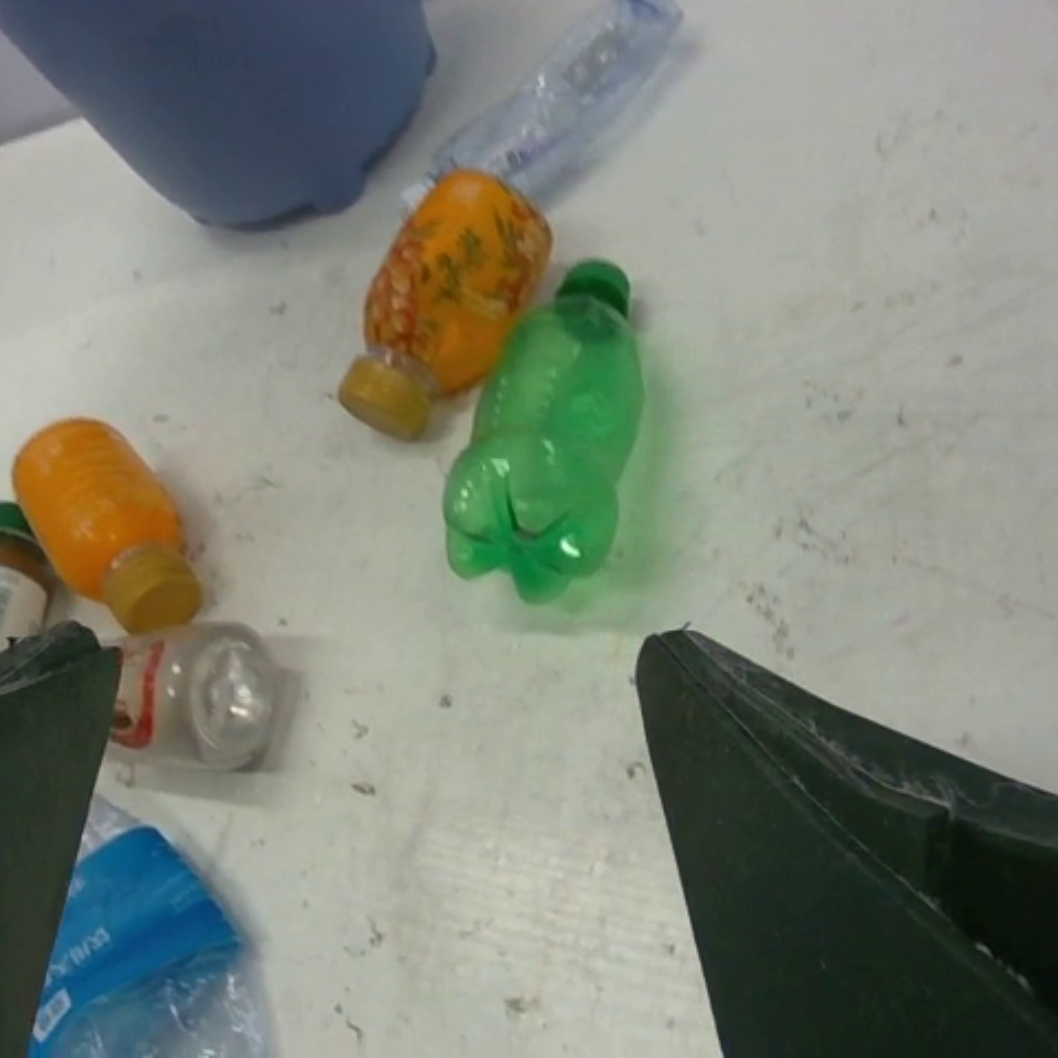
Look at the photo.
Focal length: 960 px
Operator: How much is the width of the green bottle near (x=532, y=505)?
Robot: Roughly 2.2 inches
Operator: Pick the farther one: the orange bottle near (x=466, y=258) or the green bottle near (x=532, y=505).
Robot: The orange bottle
